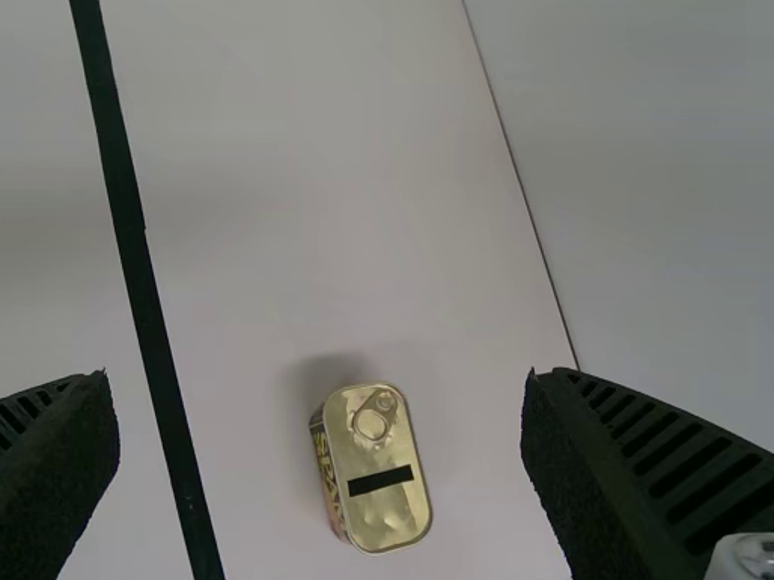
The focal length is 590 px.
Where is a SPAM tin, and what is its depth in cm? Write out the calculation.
Position in the image: (387, 515)
Edge pixels: (349, 385), (390, 551)
Span in the image = sqrt((390 - 349)^2 + (551 - 385)^2) = 171 px
True span: about 10.1 cm
Depth = focal length * true span / span in the image = 590 * 10.1 / 171 = 34.8 cm
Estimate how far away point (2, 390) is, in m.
0.35
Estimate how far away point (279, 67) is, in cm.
45.2
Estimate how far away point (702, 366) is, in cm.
38.2
